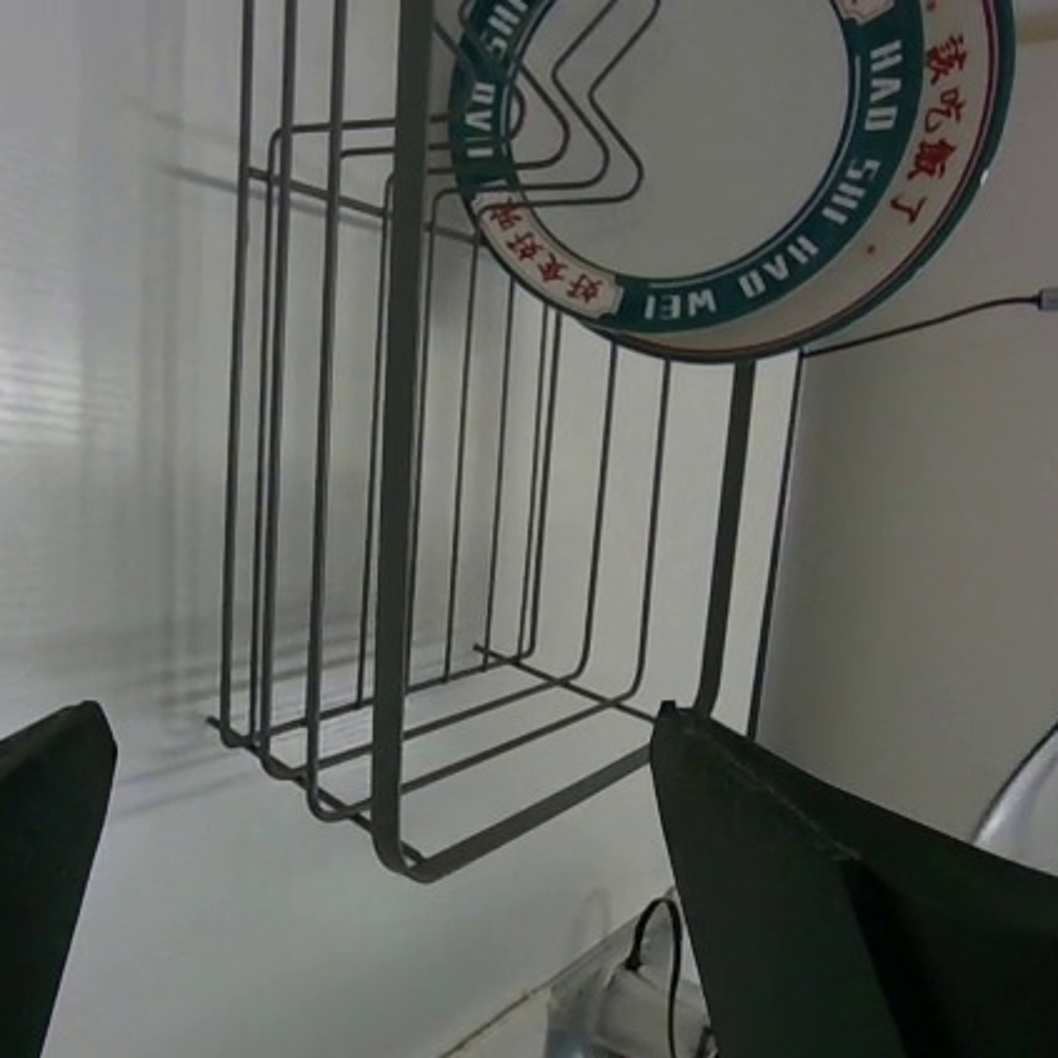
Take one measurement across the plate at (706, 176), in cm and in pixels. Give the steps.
Actual size ≈ 20.8 cm
Edges: (456, 180), (979, 180)
Apparent size = 979 - 456 = 523 px
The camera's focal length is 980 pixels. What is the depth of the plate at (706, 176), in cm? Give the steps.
Distance from the camera = focal length × actual size / apparent size = 980 × 20.8 / 523 = 39.0 cm
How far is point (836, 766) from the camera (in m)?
1.046
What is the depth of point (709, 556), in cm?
75.7
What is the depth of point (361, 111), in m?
0.381
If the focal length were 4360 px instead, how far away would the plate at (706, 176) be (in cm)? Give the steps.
Distance from the camera = focal length × actual size / apparent size = 4360 × 20.8 / 523 = 173.4 cm
